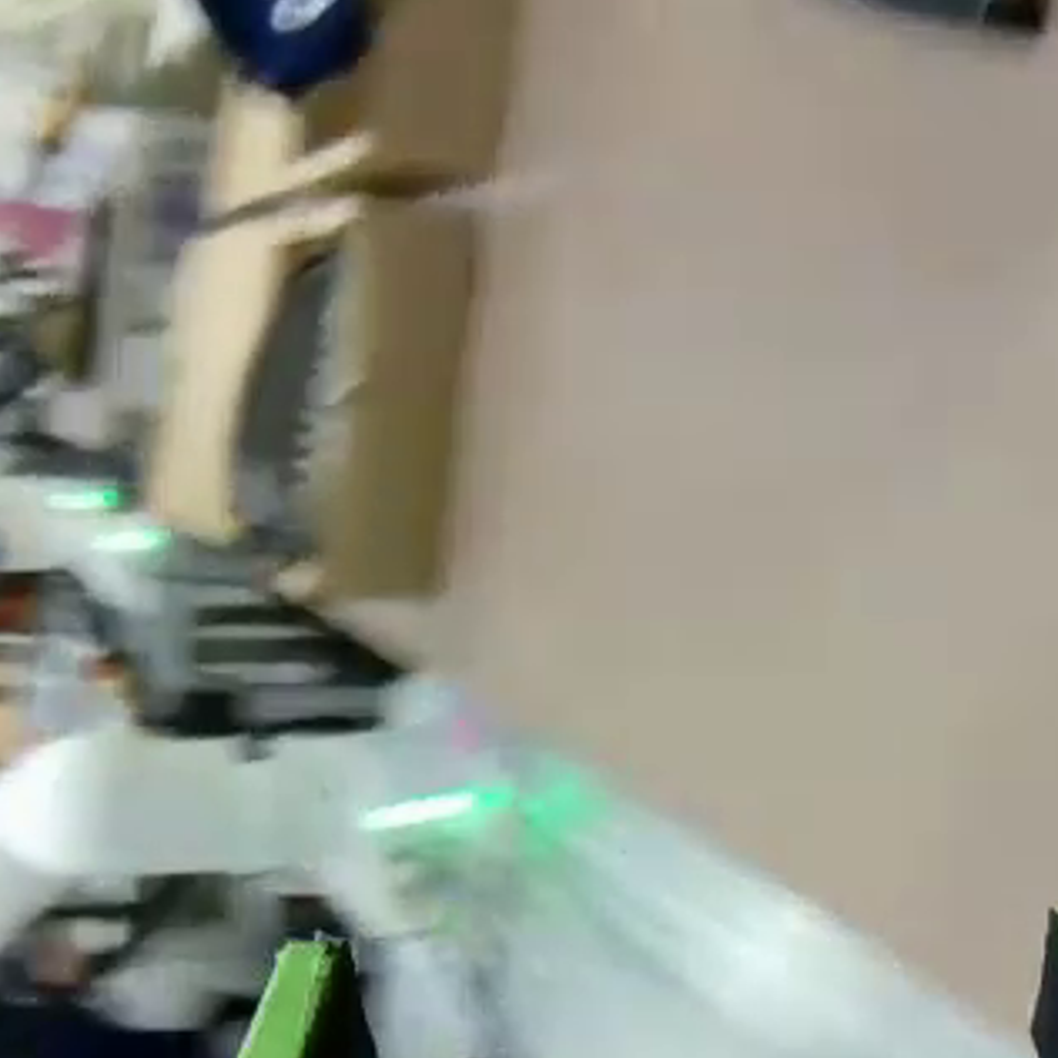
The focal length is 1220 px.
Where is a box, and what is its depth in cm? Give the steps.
Location: (279, 433)
Opposite edges: (287, 592), (331, 199)
Size in the image = sqrt((331 - 287)^2 + (592 - 199)^2) = 395 px
Actual size: about 25.6 cm
Distance from the camera = focal length * actual size / size in the image = 1220 * 25.6 / 395 = 79.1 cm
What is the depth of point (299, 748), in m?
0.992
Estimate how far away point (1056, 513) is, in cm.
37.6
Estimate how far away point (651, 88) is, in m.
0.569
